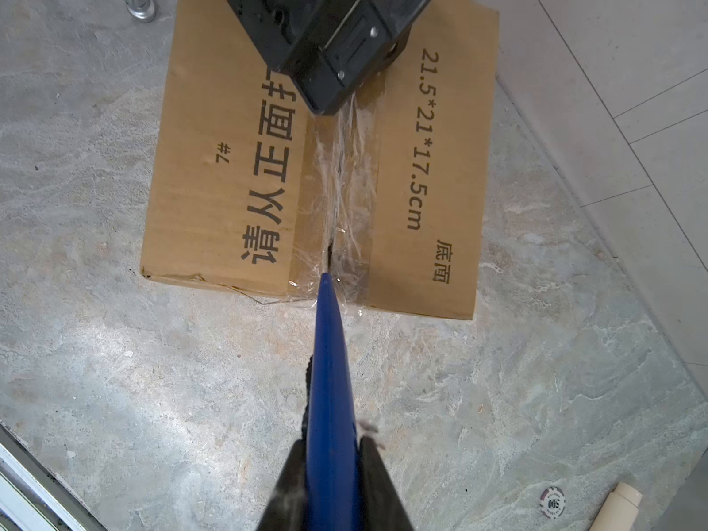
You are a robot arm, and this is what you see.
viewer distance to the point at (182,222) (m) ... 0.164
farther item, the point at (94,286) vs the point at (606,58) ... point at (606,58)
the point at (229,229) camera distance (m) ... 0.168
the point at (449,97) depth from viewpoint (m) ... 0.221
